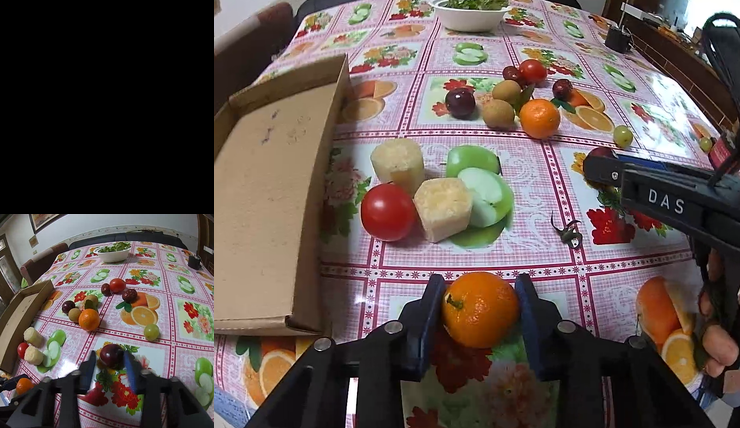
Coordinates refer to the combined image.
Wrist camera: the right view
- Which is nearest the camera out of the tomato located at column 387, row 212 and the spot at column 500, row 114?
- the tomato located at column 387, row 212
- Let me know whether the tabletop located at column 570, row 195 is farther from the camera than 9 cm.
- yes
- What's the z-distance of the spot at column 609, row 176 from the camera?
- ~14.1 cm
